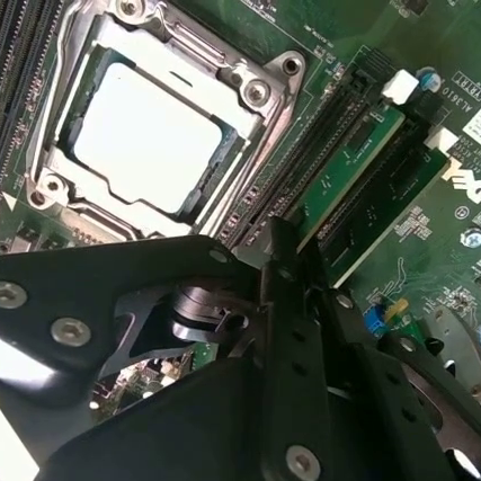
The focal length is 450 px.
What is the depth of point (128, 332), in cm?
10.2
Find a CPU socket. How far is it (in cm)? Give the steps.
Position in the image: (161, 123)
Opposite edges: (47, 95), (264, 160)
Apparent size = √((264 − 47)² + (160 − 95)²) = 227 px
True size ≈ 7.8 cm
Distance from the camera = focal length × true size ÷ apparent size = 450 × 7.8 ÷ 227 = 15.5 cm
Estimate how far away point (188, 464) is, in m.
0.065
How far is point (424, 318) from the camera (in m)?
0.167
